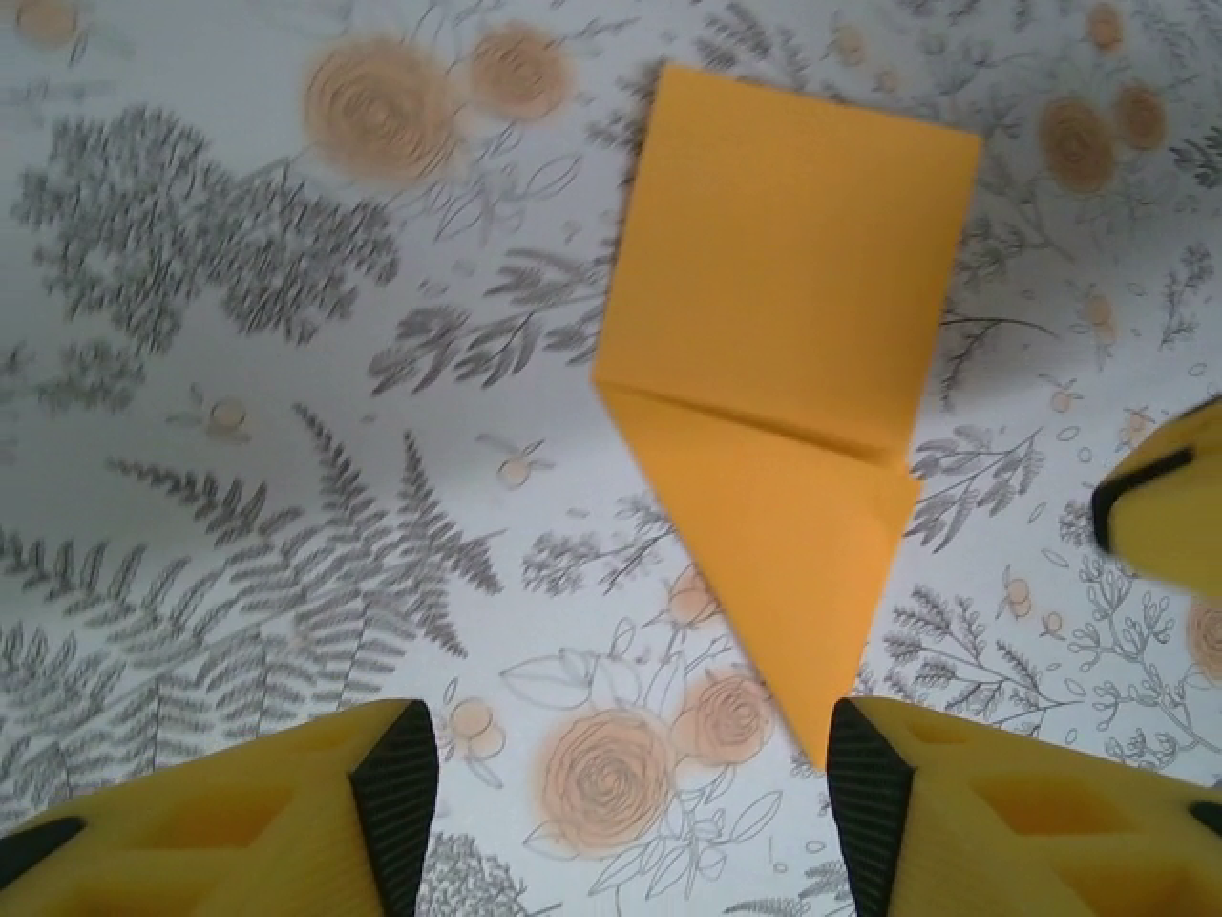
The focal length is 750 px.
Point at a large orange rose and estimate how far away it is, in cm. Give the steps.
Location: (382, 104)
Edge pixels: (314, 71), (451, 149)
Apparent span = √((451 − 314)² + (149 − 71)²) = 158 px
Actual span ≈ 4.0 cm
Depth = focal length × actual span / apparent span = 750 × 4.0 / 158 = 19.0 cm
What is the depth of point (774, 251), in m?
0.236
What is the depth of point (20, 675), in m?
0.167
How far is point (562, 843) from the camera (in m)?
0.204
